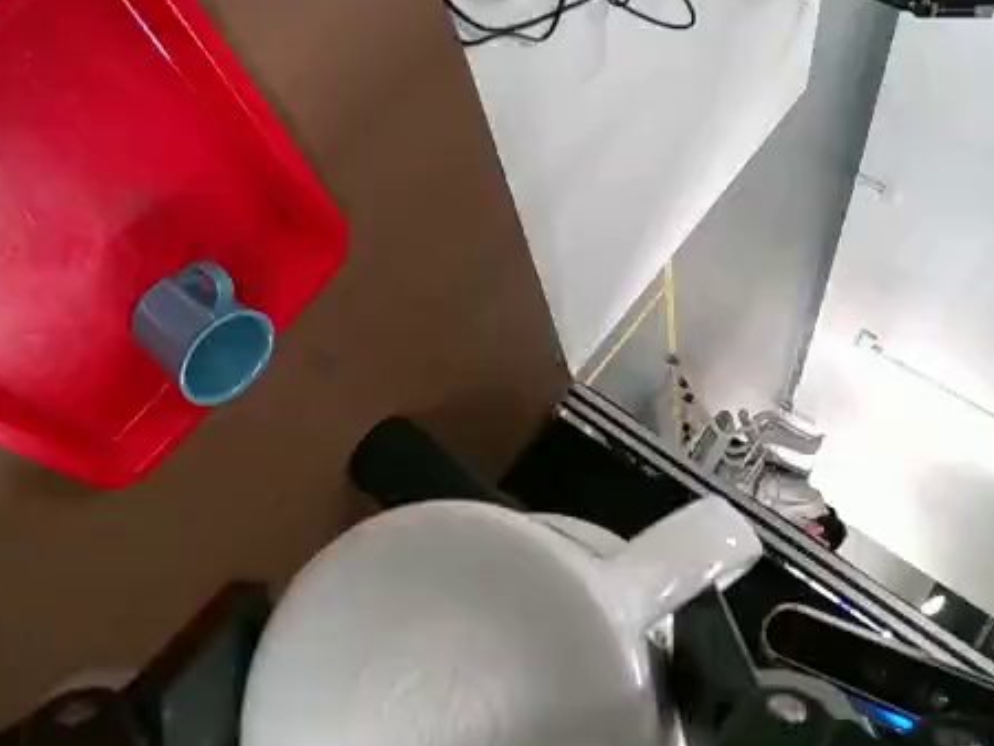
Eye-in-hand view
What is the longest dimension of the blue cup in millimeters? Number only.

93

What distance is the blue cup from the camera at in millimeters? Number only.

556

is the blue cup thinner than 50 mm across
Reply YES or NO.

NO.

